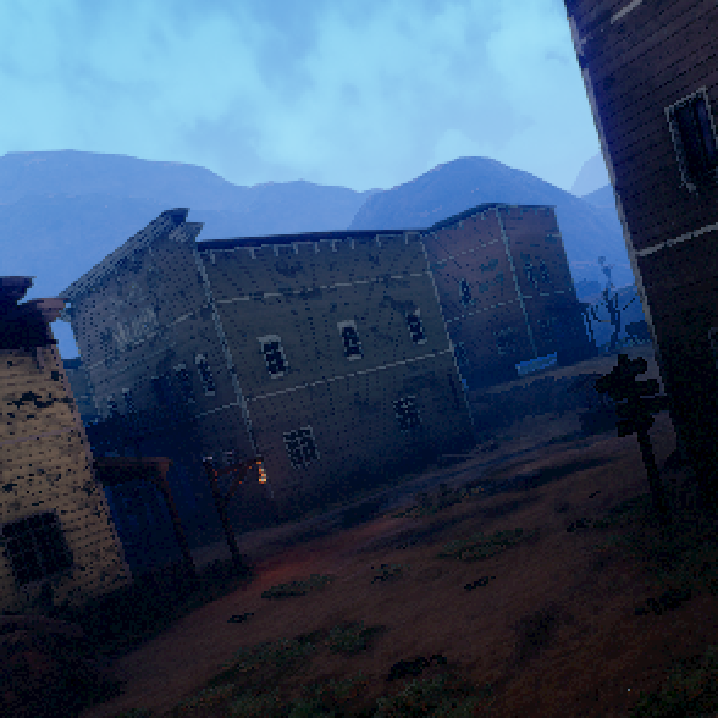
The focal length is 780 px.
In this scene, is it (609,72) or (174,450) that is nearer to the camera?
(609,72)

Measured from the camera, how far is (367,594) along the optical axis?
1581 centimetres

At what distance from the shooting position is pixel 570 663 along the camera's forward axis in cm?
901

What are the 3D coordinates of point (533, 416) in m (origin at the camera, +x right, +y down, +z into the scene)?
(9.76, 3.25, 42.08)

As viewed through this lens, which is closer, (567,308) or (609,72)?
(609,72)

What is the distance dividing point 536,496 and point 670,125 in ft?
35.1

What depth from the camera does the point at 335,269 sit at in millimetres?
36292

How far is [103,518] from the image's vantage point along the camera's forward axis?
20.2 meters

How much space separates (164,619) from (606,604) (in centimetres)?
1264

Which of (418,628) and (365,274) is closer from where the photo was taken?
(418,628)

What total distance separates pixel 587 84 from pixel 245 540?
68.3ft

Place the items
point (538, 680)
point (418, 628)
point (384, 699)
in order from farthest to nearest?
1. point (418, 628)
2. point (384, 699)
3. point (538, 680)

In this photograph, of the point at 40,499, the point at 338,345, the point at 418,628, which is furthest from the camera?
the point at 338,345

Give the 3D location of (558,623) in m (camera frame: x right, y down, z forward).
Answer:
(2.79, 3.73, 10.37)

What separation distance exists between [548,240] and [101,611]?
42761 mm

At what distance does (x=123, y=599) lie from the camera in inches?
790

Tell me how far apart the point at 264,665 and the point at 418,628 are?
107 inches

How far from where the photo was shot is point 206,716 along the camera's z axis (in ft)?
38.4

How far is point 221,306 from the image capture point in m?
32.6

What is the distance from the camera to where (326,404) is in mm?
34447

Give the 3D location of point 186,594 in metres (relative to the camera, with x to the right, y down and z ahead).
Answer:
(-4.39, 6.32, 21.36)

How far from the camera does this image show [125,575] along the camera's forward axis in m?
20.1

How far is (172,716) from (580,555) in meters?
7.09
